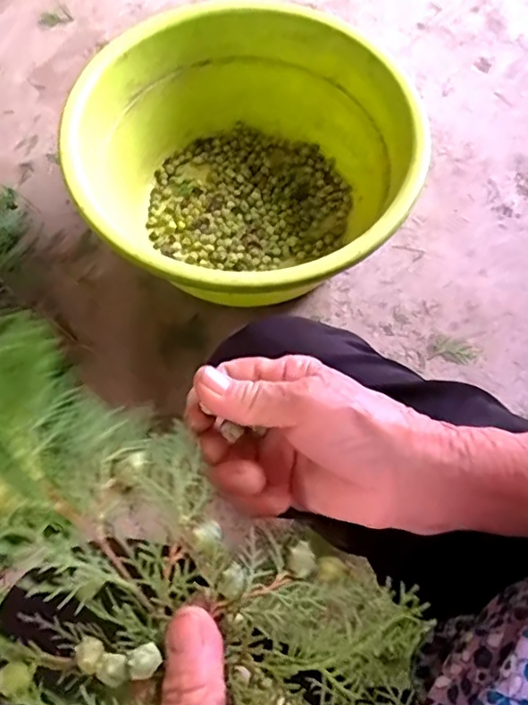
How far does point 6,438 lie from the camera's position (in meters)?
0.24

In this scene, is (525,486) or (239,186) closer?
(525,486)

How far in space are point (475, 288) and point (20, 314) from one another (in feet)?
2.13

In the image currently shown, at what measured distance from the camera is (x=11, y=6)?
1.07m

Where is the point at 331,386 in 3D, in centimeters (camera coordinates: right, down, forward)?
(3.1, 1.6, 27.1)

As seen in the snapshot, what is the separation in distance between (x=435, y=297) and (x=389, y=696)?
0.65 metres

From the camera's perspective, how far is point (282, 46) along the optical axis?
84.2cm

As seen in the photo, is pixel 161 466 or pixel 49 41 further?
pixel 49 41

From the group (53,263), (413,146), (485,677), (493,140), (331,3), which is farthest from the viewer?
(331,3)

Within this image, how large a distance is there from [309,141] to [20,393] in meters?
0.59

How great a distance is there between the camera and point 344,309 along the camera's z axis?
0.83 metres

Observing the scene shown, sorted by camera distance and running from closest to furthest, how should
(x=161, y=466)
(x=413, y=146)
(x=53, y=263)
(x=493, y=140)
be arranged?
1. (x=161, y=466)
2. (x=413, y=146)
3. (x=53, y=263)
4. (x=493, y=140)

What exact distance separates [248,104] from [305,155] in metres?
0.14

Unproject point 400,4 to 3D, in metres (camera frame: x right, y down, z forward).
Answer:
(0.250, -0.636, 1.061)

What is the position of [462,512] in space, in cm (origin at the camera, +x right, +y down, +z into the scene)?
(9.2, 7.4, 26.9)

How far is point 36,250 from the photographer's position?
34.06 inches

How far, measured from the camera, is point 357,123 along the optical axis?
0.84m

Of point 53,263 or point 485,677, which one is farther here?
point 53,263

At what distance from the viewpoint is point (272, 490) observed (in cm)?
29.5

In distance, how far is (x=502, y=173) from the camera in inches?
36.55

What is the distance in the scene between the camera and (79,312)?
0.79 meters

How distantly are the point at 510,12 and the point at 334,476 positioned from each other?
3.714 ft

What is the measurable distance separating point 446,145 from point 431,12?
29.0cm
